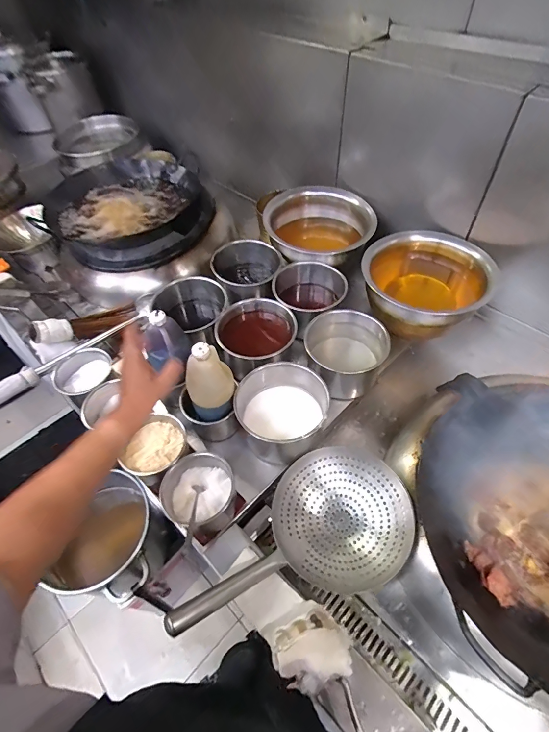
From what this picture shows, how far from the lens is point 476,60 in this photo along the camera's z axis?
0.74m

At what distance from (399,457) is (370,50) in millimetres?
860

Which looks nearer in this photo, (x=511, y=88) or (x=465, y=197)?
(x=511, y=88)

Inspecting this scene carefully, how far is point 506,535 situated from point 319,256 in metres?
0.68

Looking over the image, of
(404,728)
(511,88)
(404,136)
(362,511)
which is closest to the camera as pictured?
(404,728)

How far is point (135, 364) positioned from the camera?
0.53 meters

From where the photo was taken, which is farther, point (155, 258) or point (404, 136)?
point (155, 258)

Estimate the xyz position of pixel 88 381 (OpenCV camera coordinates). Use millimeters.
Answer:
(-401, 33, 804)

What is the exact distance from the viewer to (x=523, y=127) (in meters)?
0.74

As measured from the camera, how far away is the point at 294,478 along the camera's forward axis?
27.62 inches

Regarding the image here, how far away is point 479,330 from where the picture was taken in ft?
2.91

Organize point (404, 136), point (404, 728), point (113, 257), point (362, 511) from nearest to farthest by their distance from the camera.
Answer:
point (404, 728) < point (362, 511) < point (404, 136) < point (113, 257)

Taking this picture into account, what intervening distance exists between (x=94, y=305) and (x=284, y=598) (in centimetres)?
89.2

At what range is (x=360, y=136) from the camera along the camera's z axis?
899 mm

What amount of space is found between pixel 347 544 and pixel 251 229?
1.06m

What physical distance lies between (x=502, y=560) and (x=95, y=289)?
1.08 meters

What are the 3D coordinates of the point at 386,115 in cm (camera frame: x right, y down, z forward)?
(25.6, -57.5, 85.4)

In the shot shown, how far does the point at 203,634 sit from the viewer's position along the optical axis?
3.744 ft

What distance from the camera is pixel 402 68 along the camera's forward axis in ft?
2.55

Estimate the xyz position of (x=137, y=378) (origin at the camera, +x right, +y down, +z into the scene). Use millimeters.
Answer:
(-196, 17, 531)

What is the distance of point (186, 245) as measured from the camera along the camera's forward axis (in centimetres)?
105.3

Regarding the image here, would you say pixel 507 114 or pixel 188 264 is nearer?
pixel 507 114

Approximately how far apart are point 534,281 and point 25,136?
5.322 ft
